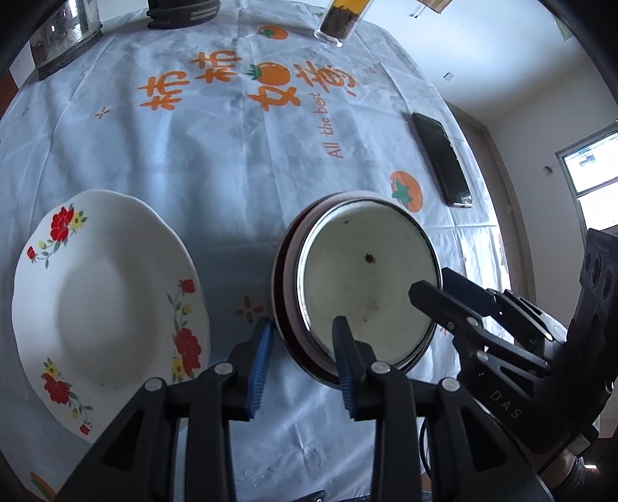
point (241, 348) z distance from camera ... 0.095 metres
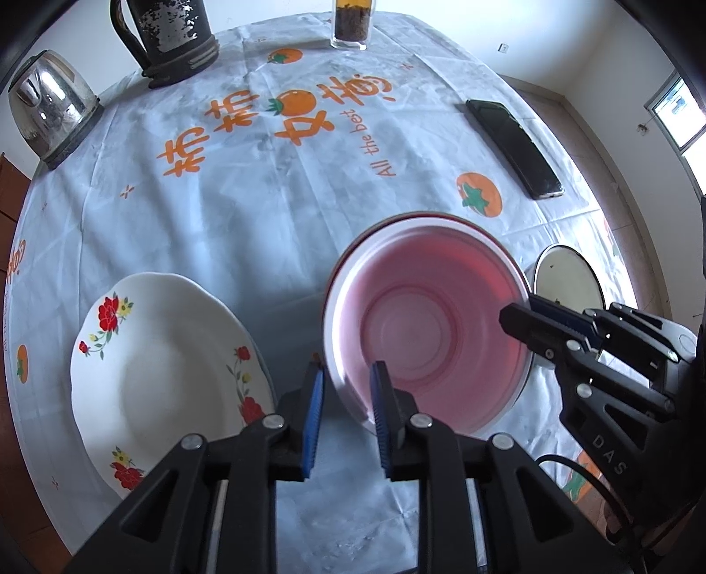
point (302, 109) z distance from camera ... 0.237 metres
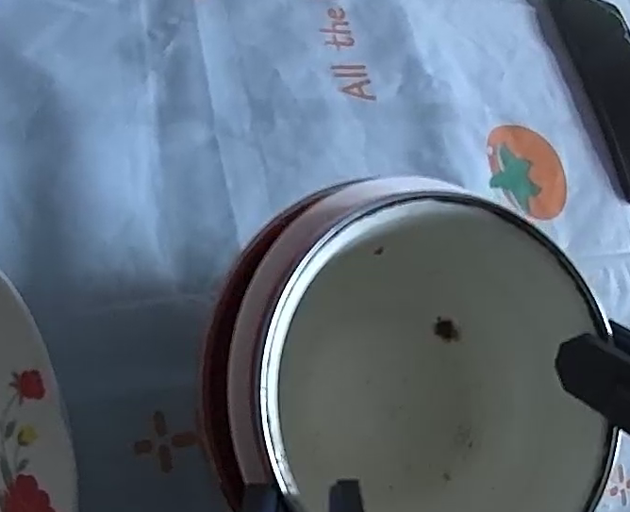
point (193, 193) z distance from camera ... 0.219 metres
